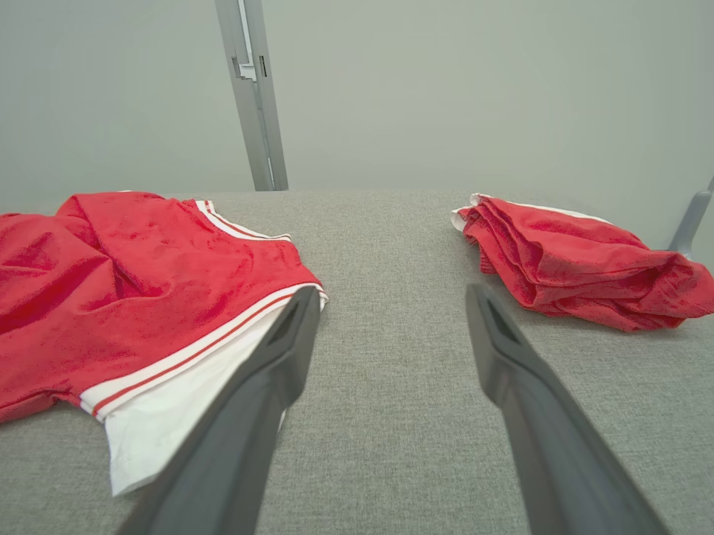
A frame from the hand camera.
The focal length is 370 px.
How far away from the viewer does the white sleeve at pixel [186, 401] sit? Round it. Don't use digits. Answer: twenty centimetres
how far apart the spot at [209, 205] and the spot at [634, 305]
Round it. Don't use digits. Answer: forty-one centimetres
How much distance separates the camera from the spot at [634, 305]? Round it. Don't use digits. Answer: twenty-four centimetres
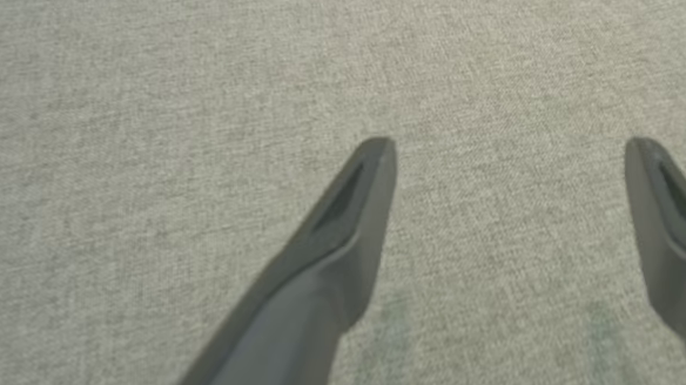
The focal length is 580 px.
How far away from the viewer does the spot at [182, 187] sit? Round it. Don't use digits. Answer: seventeen centimetres
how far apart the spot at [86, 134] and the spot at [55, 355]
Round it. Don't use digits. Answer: seven centimetres
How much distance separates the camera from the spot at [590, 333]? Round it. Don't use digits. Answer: thirteen centimetres
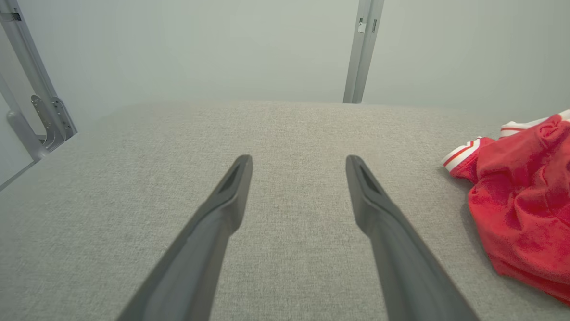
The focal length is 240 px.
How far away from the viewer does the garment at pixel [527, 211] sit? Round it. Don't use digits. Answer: eighteen centimetres
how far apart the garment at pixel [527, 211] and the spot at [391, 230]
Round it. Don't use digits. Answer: nineteen centimetres
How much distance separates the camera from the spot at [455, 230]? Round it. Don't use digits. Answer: twenty-two centimetres
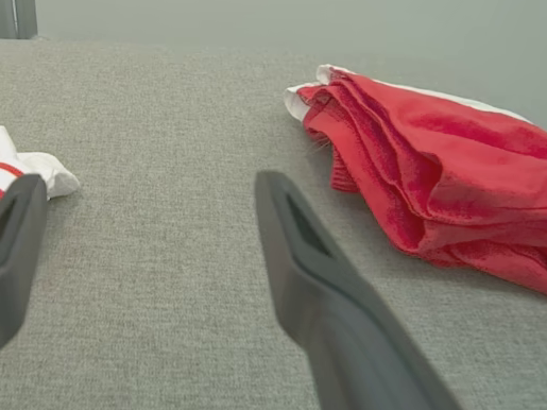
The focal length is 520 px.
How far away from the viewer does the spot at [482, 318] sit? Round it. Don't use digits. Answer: twenty-seven centimetres
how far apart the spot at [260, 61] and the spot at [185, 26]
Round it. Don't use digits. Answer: thirty-six centimetres
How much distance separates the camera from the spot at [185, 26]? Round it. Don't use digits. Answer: seventy-six centimetres
